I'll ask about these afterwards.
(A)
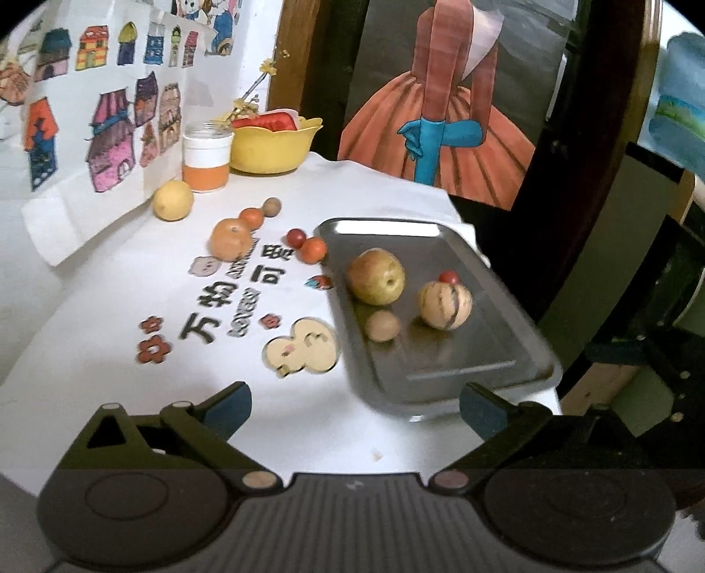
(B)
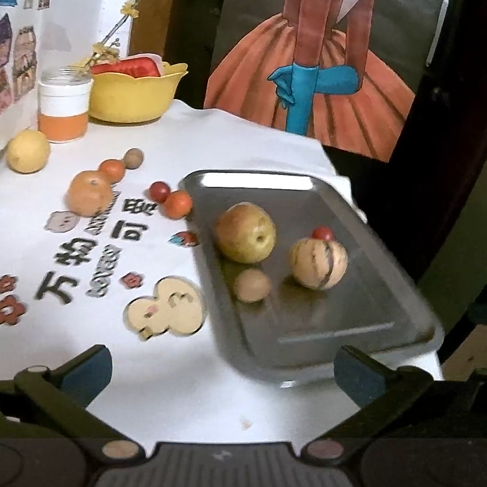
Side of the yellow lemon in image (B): left.
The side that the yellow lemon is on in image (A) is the left.
